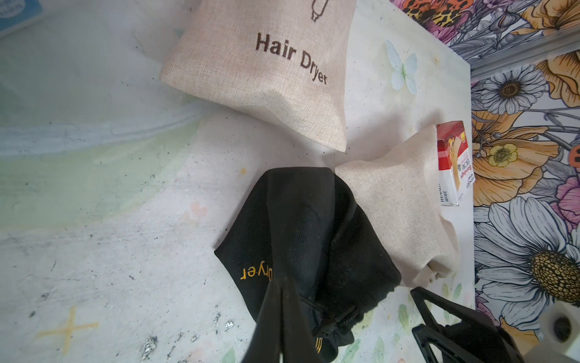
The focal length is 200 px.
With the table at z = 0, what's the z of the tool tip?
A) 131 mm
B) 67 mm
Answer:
A)
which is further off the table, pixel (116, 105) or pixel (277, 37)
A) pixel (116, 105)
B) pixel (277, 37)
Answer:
B)
